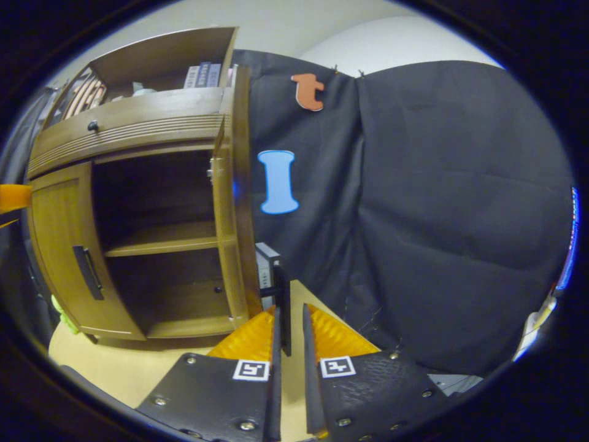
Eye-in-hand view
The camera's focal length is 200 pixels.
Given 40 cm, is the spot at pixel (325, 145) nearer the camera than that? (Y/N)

N

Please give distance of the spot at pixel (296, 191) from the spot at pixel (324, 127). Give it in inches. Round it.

16 in

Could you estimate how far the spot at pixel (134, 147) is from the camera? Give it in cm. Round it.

26 cm

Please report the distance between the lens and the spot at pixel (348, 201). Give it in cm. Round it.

97 cm

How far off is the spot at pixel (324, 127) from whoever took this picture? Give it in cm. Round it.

87 cm

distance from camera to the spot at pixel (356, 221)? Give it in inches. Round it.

40 in

